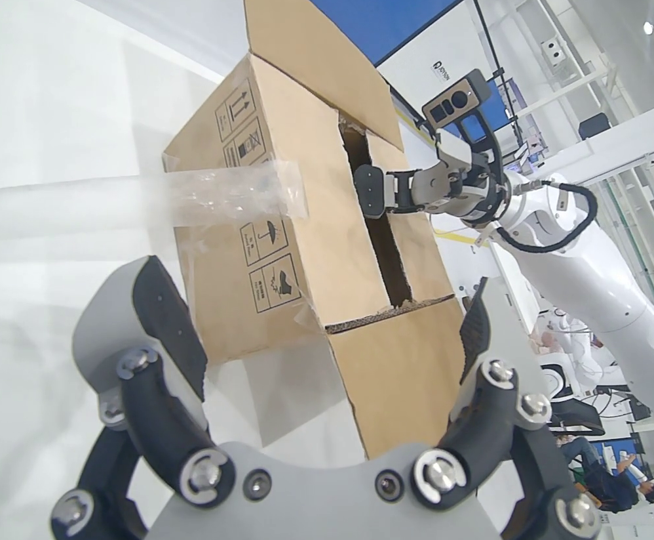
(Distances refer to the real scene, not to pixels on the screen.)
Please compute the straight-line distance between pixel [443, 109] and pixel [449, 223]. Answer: 3612 mm.
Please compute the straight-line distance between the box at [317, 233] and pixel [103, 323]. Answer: 170 mm.
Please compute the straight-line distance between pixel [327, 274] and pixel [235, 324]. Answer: 87 mm.
